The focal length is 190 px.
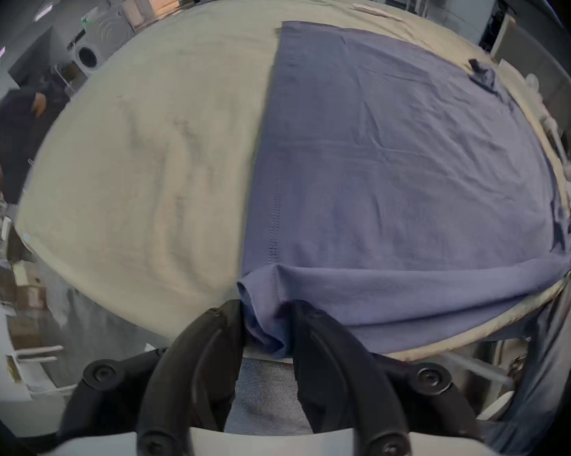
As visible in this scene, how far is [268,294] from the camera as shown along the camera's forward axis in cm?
10.4

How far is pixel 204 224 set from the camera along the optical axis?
0.403ft

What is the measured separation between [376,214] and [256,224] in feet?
0.26

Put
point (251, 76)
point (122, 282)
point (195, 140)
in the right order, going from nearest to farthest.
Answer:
point (122, 282) < point (195, 140) < point (251, 76)

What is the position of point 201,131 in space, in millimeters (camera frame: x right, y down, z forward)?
(-73, -84, 145)

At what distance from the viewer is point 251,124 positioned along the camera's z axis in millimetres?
144

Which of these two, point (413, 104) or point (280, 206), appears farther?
point (413, 104)

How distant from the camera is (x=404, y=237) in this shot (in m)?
0.12

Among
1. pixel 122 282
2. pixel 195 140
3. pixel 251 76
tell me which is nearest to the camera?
pixel 122 282

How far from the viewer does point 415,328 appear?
10.5 centimetres

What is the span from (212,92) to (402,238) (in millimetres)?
221

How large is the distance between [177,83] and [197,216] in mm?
198

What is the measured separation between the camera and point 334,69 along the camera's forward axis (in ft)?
0.54

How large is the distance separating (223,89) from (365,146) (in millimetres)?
154

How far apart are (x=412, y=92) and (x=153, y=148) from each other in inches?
11.19

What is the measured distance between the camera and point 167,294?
0.11 meters

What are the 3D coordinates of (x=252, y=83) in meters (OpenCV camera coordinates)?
(-0.032, -0.150, 0.161)

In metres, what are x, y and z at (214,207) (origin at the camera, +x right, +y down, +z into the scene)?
(-0.048, -0.014, 0.126)

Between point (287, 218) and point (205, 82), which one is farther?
point (205, 82)

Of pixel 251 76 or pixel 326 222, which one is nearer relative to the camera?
pixel 326 222

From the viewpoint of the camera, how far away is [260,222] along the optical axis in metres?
0.12

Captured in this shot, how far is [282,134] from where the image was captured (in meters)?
0.14

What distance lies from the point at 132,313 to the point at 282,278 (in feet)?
0.39
